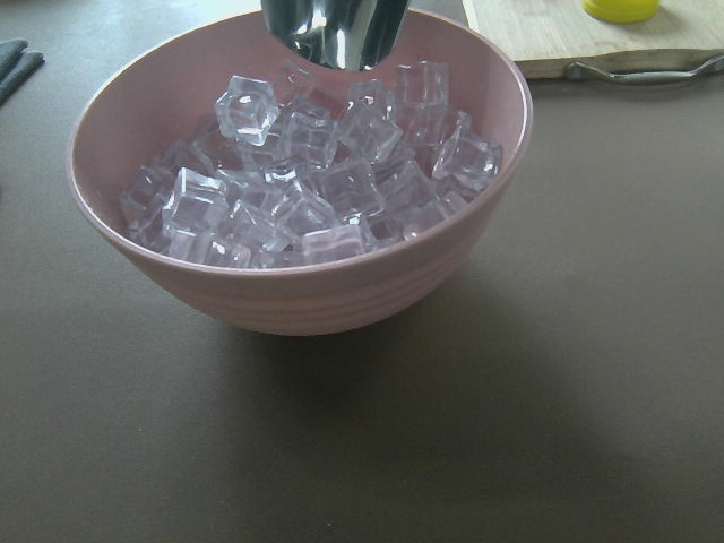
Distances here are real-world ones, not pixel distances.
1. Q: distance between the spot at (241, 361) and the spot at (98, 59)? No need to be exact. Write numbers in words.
Thirty-six centimetres
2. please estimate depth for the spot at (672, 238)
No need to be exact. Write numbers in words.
Twenty-nine centimetres
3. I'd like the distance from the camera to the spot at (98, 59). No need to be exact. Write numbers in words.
Forty-seven centimetres
